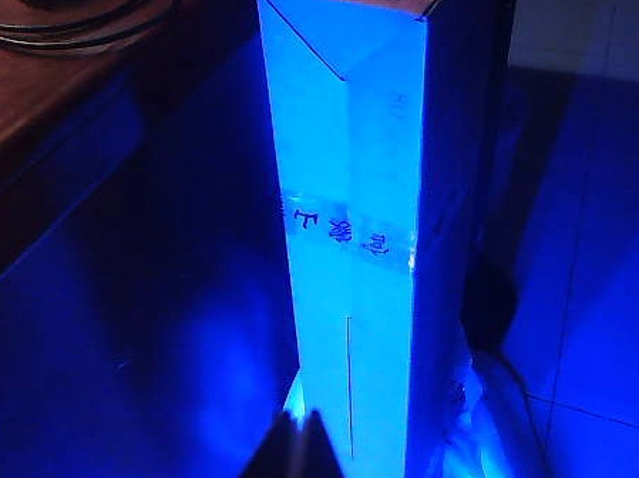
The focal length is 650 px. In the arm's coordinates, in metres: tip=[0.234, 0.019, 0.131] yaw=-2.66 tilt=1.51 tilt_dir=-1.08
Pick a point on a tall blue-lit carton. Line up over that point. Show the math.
Tall blue-lit carton: pixel (373, 188)
Spot straight below the gripper: below the picture
Error right in the picture ~ 0.001 m
Error up in the picture ~ 0.305 m
Picture right, in the arm's axes = (cos(yaw), sin(yaw)) = (cos(-2.66), sin(-2.66)) = (-0.886, -0.463)
Picture up, in the arm's axes = (-sin(yaw), cos(yaw)) = (0.463, -0.886)
Move = error right * picture right + error up * picture up = 0.001 * (-0.886, -0.463) + 0.305 * (0.463, -0.886) = (0.140, -0.271) m
Target = tip + move = (0.234, 0.019) + (0.140, -0.271) = (0.374, -0.252) m
Length of the move = sqrt(0.140**2 + (-0.271)**2) = 0.305 m
Lined up already (within 0.02 m)? 0.305 >= 0.02, so no
